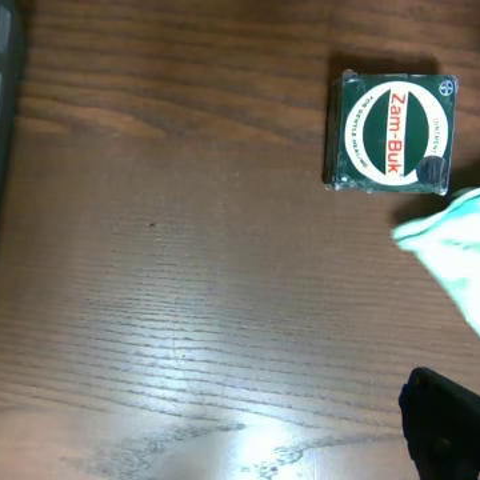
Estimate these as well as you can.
For my lab report, what is the width of the green Zam-Buk tin @ (391, 114) in millimetres? -> 65
How far is the green Zam-Buk tin @ (391, 114) from where the picture was taken in millimetres? -> 233
